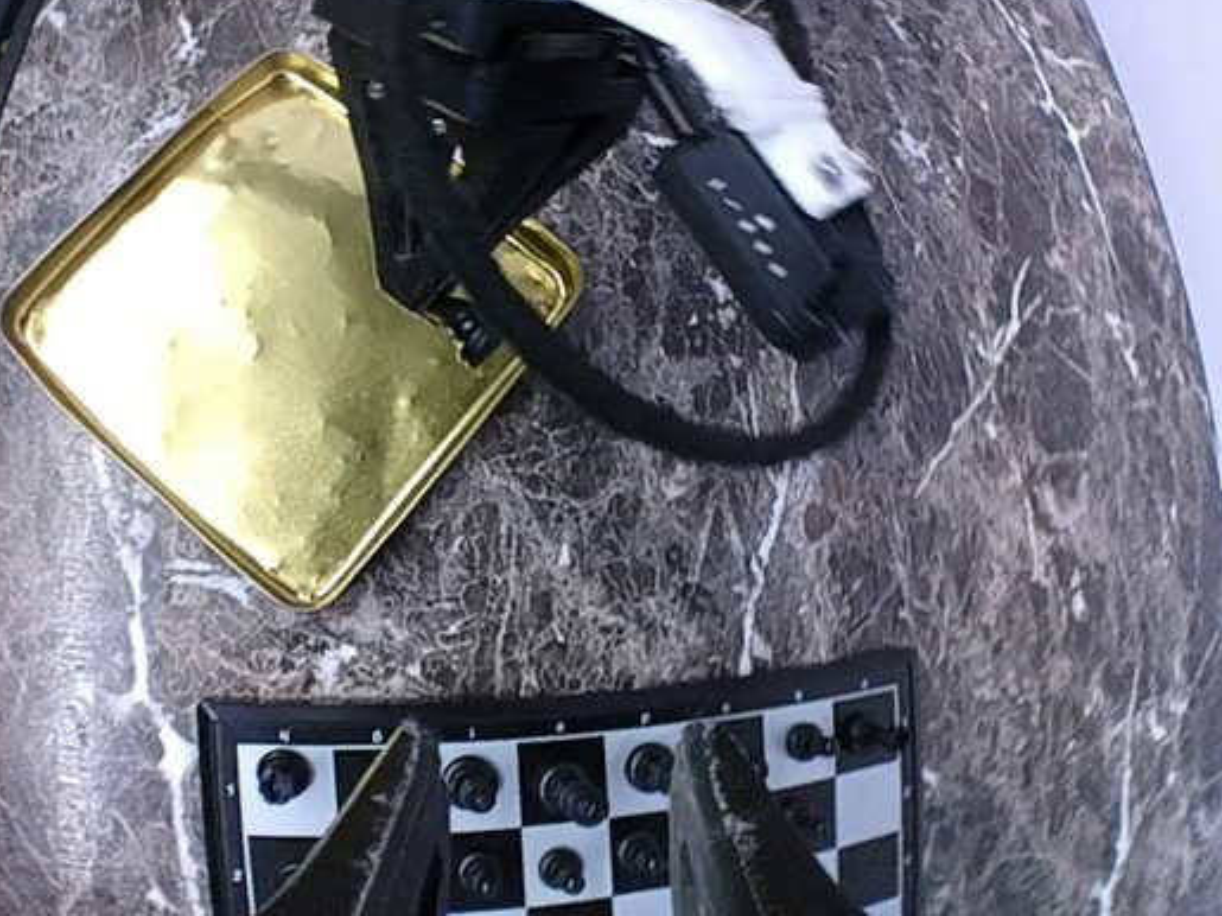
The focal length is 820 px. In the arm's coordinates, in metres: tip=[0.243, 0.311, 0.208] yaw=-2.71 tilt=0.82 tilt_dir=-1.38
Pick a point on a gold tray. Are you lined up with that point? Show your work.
Gold tray: pixel (212, 323)
Going straight down, the gripper lands at: (425, 671)
Offset right in the image ~ -0.089 m
Offset up in the image ~ 0.126 m
Image right, in the arm's axes = (cos(yaw), sin(yaw)) = (cos(-2.71), sin(-2.71)) = (-0.908, -0.418)
Image up, in the arm's axes = (-sin(yaw), cos(yaw)) = (0.418, -0.908)
Move = offset right * image right + offset up * image up = -0.089 * (-0.908, -0.418) + 0.126 * (0.418, -0.908) = (0.133, -0.077) m
Goal = tip + move = (0.243, 0.311) + (0.133, -0.077) = (0.376, 0.234) m
Distance to move = sqrt(0.133**2 + (-0.077)**2) = 0.154 m
Lined up (within 0.02 m)? 0.154 >= 0.02, so no
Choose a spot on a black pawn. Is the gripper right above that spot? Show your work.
Black pawn: pixel (561, 869)
Going straight down, the gripper lands at: (425, 671)
Offset right in the image ~ 0.045 m
Offset up in the image ~ -0.071 m
Image right, in the arm's axes = (cos(yaw), sin(yaw)) = (cos(-2.71), sin(-2.71)) = (-0.908, -0.418)
Image up, in the arm's axes = (-sin(yaw), cos(yaw)) = (0.418, -0.908)
Move = offset right * image right + offset up * image up = 0.045 * (-0.908, -0.418) + (-0.071) * (0.418, -0.908) = (-0.071, 0.046) m
Goal = tip + move = (0.243, 0.311) + (-0.071, 0.046) = (0.172, 0.357) m
Distance to move = sqrt((-0.071)**2 + 0.046**2) = 0.085 m
Lined up (within 0.02 m)? 0.085 >= 0.02, so no
